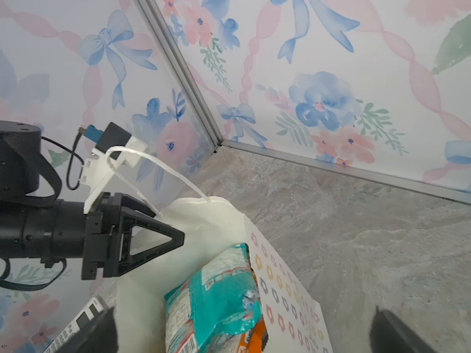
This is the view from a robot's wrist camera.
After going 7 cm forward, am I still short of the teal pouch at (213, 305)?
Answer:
yes
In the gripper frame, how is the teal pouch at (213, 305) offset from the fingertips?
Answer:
4.1 cm to the left, 17.8 cm down, 15.0 cm forward
